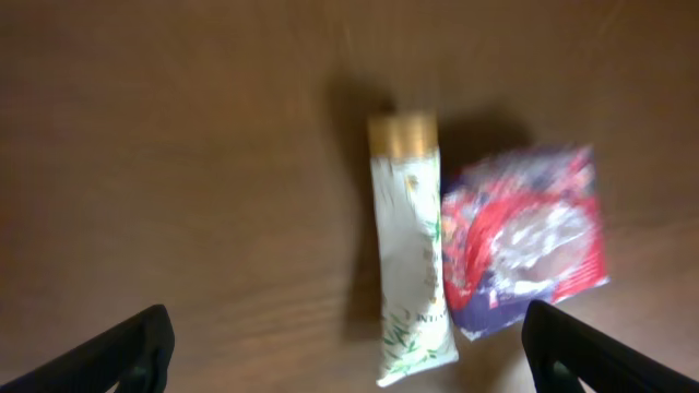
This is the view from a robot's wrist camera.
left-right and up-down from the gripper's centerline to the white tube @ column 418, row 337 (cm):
right by 5; down by 14
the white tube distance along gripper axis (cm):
12
